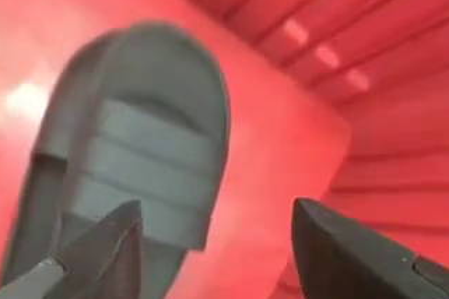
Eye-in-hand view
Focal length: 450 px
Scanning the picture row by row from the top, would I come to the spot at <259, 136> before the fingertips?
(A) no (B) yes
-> (B)
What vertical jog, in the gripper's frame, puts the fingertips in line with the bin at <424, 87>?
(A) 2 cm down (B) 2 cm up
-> (A)
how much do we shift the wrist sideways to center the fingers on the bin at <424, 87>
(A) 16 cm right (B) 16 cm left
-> (A)
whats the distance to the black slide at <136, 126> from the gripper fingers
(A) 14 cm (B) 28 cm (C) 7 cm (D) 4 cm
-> (A)
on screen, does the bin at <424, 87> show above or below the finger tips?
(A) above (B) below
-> (A)
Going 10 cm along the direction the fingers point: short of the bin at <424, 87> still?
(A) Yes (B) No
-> (A)
